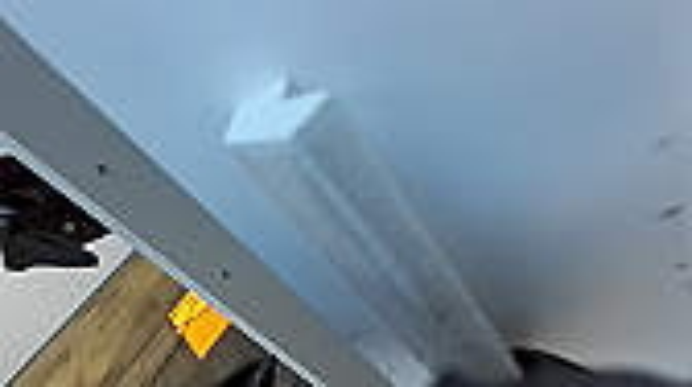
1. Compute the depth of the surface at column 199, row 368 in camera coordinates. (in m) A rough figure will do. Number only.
1.69
